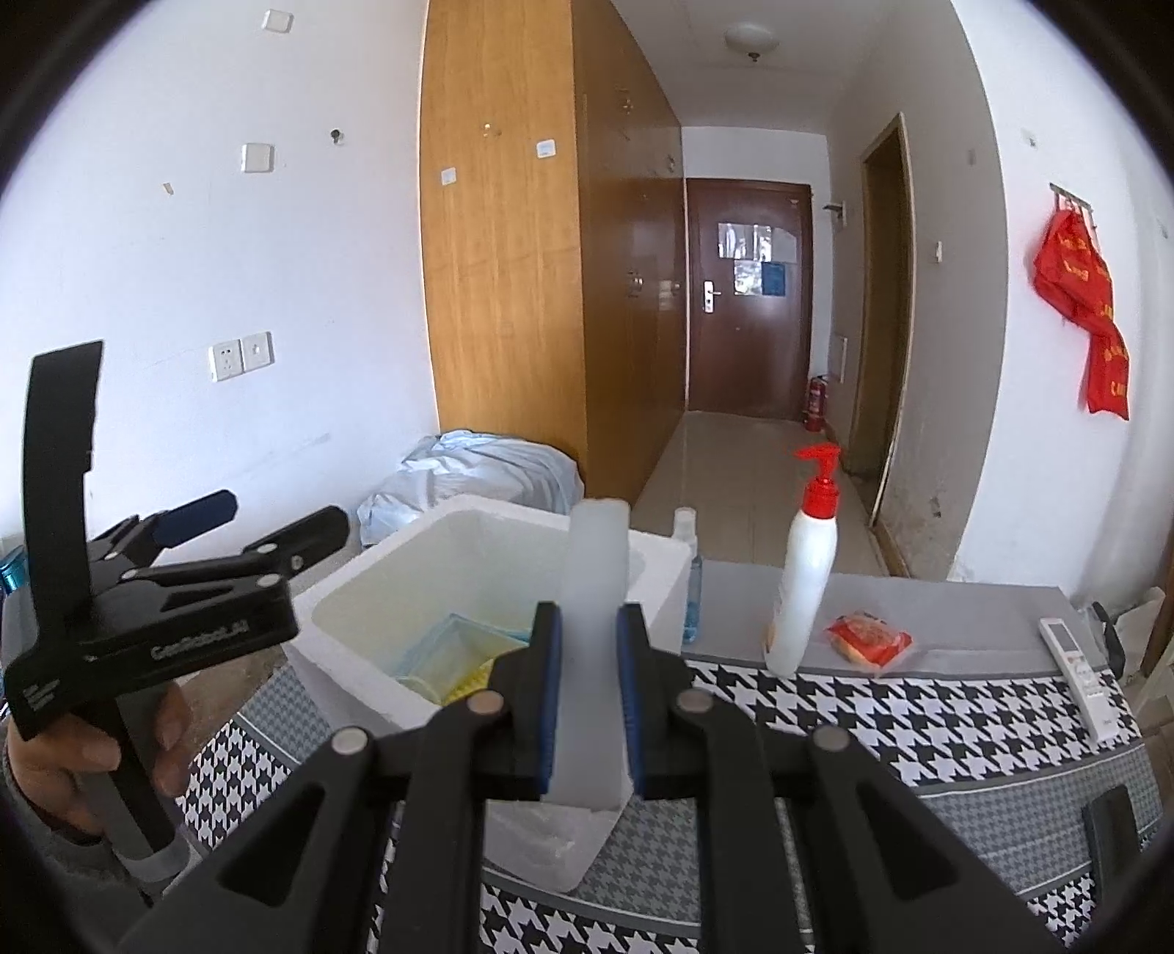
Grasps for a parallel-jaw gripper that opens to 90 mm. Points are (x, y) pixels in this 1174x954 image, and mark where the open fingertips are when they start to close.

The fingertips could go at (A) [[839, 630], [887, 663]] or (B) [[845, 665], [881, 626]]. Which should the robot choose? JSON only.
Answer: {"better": "B", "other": "too_narrow"}

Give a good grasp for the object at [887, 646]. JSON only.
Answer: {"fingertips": [[831, 623], [897, 671]]}

